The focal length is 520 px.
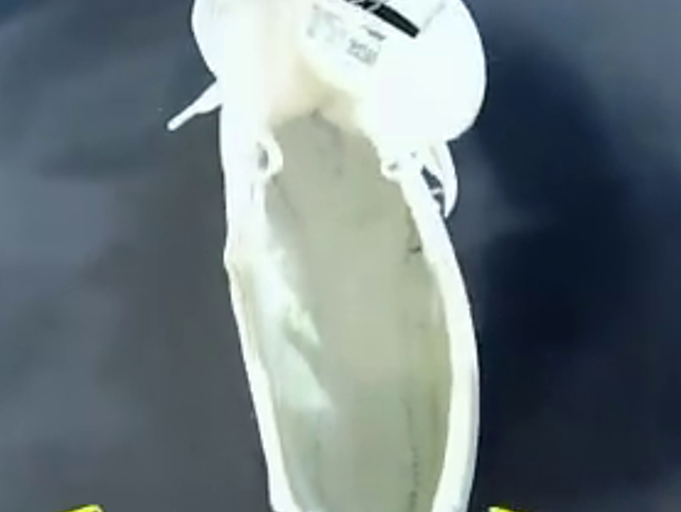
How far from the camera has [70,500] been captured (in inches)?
9.34

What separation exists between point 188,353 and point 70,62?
0.676 ft

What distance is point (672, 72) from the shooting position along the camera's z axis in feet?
0.95

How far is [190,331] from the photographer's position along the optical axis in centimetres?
25.7

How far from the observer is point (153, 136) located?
0.28 metres

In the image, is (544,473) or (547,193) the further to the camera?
(547,193)

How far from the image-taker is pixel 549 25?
0.29 metres

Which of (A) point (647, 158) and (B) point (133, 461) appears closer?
(B) point (133, 461)

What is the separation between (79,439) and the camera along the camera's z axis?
24.5 centimetres

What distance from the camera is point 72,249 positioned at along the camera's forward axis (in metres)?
0.27

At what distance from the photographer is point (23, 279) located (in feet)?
0.86

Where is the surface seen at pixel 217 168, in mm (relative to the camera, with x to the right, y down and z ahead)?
(-65, -48, 274)

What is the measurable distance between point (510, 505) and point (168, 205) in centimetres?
24.2

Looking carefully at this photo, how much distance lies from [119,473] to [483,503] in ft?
0.64

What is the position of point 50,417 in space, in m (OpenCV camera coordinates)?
(-0.161, 0.086, 0.247)

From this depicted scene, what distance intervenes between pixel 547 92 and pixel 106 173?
260 mm

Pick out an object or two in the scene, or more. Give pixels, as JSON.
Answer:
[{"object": "shoe", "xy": [350, 284]}]
